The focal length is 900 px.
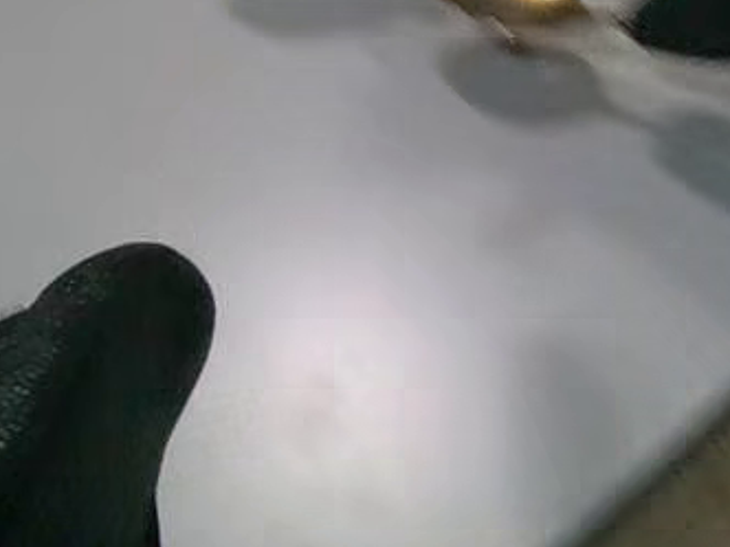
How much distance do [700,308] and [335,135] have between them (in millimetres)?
122

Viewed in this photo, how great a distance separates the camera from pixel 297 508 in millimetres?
211

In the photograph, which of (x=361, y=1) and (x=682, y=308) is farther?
(x=361, y=1)

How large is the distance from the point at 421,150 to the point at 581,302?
7.2 centimetres

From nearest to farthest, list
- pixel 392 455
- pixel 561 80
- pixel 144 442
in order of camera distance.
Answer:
pixel 144 442, pixel 392 455, pixel 561 80

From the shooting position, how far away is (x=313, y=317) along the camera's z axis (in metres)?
0.242

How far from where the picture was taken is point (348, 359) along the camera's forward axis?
23.3cm

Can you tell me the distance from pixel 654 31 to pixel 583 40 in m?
0.063

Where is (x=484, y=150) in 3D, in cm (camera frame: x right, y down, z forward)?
(3.6, -3.7, 27.0)

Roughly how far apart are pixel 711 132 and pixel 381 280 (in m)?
0.107

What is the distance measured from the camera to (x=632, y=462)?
204 mm

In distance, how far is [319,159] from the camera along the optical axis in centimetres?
27.8

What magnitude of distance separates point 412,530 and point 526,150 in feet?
0.390

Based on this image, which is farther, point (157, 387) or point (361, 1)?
point (361, 1)

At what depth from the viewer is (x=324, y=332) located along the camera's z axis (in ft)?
0.783

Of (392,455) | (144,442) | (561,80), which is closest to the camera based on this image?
(144,442)

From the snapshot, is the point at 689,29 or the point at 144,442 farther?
the point at 689,29

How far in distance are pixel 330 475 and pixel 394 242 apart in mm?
70

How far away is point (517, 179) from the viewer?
261mm

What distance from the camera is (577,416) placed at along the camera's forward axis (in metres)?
0.214

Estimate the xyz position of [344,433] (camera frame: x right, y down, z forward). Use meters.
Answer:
(-0.005, 0.038, 0.221)

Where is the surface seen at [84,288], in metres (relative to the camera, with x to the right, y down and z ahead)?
(-0.025, 0.001, 0.083)

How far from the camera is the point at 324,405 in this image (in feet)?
0.742
